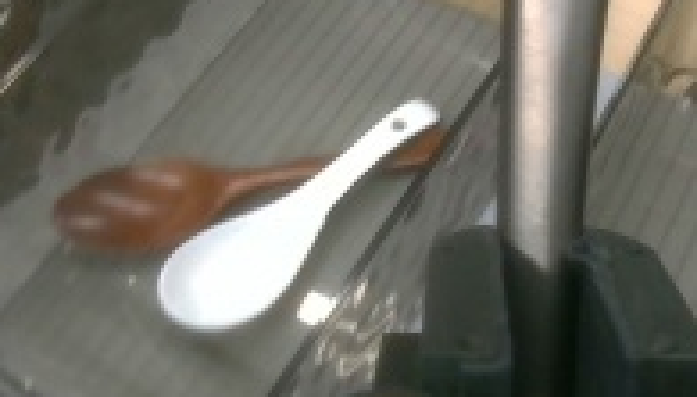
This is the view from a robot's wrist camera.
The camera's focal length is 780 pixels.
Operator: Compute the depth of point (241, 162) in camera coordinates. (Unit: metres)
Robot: 0.349 metres
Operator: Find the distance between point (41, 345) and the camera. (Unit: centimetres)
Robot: 32.6 centimetres
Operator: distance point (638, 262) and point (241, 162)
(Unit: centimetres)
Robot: 27.8 centimetres
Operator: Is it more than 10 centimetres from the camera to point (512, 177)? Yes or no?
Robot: No
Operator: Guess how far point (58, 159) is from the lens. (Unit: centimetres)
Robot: 35.5 centimetres
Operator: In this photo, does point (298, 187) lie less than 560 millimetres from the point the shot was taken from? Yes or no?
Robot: Yes
